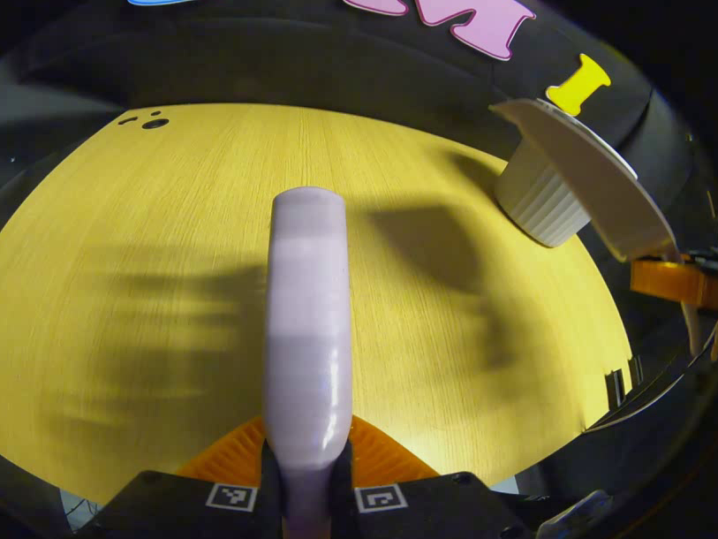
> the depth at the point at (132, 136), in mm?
~333 millimetres
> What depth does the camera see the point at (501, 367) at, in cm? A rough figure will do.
~26 centimetres
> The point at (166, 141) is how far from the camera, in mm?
~336 millimetres
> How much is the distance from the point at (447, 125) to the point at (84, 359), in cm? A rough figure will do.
~77 centimetres
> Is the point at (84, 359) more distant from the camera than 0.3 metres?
no
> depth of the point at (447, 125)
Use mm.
~559 millimetres
